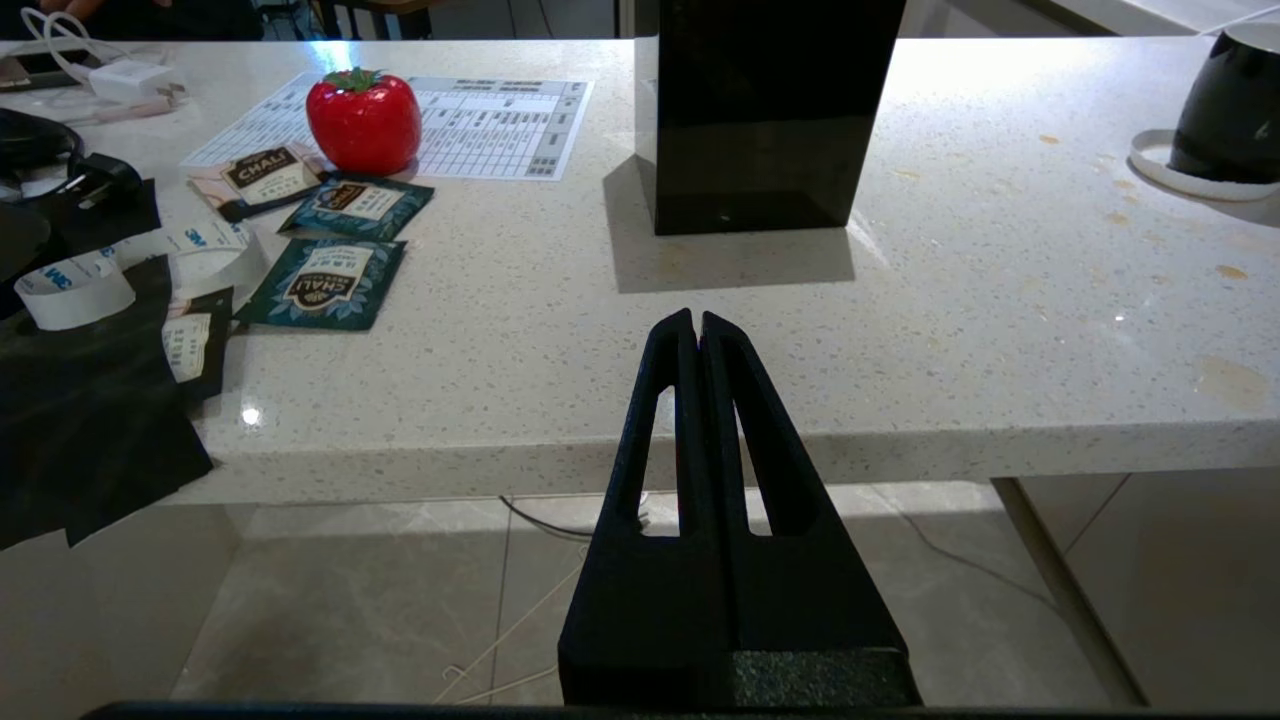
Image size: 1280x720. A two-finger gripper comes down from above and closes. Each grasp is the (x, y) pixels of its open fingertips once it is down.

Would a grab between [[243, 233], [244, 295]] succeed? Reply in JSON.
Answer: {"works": true}

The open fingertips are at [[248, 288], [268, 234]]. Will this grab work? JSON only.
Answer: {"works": true}

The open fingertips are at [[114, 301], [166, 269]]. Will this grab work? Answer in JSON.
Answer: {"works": false, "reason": "finger_hits_object"}

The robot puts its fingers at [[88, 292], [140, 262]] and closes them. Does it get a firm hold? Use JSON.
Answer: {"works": true}

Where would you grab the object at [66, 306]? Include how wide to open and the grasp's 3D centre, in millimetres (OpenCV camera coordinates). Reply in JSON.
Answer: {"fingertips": [[1, 287], [159, 285]], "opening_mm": 87, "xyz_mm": [-319, -48, 367]}

